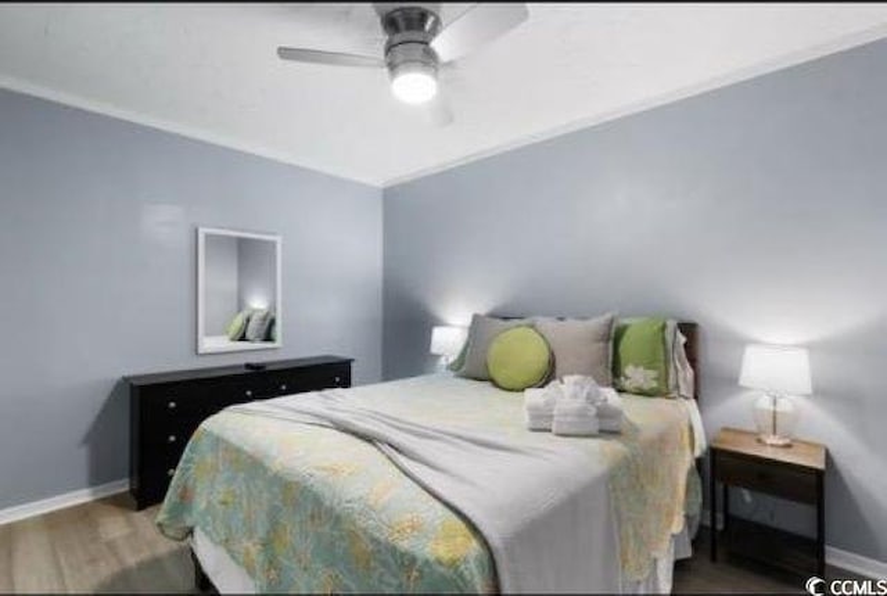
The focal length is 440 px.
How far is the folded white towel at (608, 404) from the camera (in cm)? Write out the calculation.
Opposite edges: (608, 387), (608, 417)
Actual size ≈ 10.0 cm
Size in the image = 417 − 387 = 30 px
Distance from the camera = focal length × actual size / size in the image = 440 × 10.0 / 30 = 146.7 cm
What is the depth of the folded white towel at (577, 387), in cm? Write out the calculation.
Opposite edges: (560, 385), (599, 392)
Actual size ≈ 13.6 cm
Size in the image = √((599 − 560)² + (392 − 385)²) = 40 px
Distance from the camera = focal length × actual size / size in the image = 440 × 13.6 / 40 = 149.6 cm
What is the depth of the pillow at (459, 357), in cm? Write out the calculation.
Opposite edges: (467, 342), (448, 369)
Actual size ≈ 23.6 cm
Size in the image = √((467 − 448)² + (369 − 342)²) = 33 px
Distance from the camera = focal length × actual size / size in the image = 440 × 23.6 / 33 = 314.7 cm
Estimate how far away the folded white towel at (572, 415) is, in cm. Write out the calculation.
Opposite edges: (552, 418), (598, 418)
Actual size ≈ 15.1 cm
Size in the image = 598 − 552 = 46 px
Distance from the camera = focal length × actual size / size in the image = 440 × 15.1 / 46 = 144.4 cm
